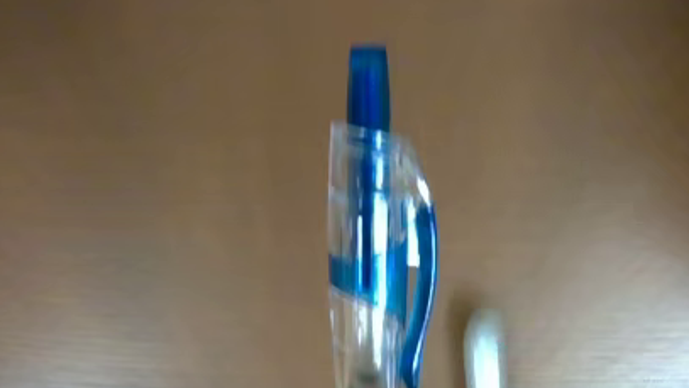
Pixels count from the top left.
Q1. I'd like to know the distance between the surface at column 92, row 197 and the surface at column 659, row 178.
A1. Close to 7.1 in.

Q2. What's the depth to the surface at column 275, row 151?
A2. I'd say 6.8 in.

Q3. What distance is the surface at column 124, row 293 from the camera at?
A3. Approximately 7.2 in.

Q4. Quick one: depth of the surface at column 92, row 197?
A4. It's 7.0 in away.

